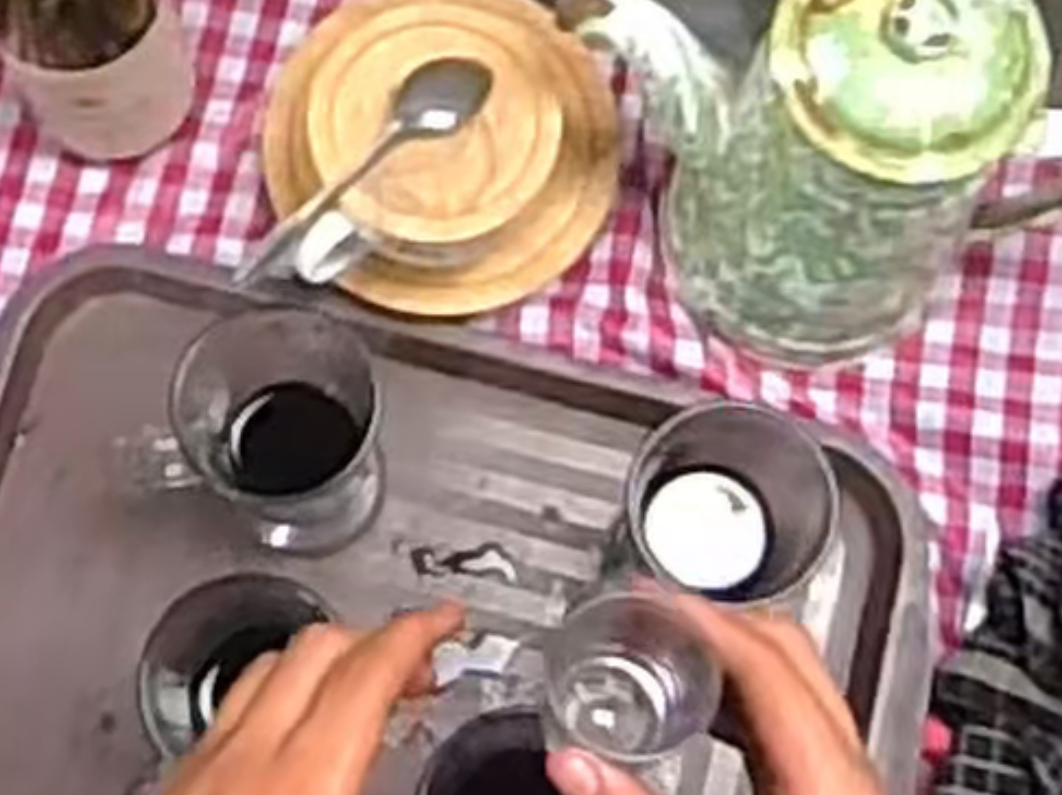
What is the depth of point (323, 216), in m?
0.677
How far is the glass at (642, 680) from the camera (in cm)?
50.3
